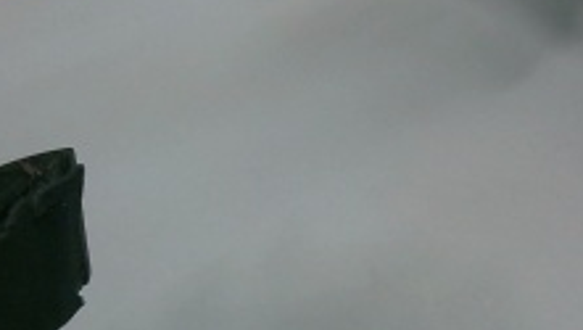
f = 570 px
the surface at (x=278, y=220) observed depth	23.6 centimeters
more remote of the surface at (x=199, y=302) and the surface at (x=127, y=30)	the surface at (x=127, y=30)
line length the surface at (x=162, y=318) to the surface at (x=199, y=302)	1.4 centimeters
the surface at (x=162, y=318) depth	20.8 centimeters
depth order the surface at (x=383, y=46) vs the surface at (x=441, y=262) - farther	the surface at (x=383, y=46)
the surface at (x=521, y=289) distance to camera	21.2 centimeters
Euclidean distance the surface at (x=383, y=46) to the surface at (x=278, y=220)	12.9 centimeters
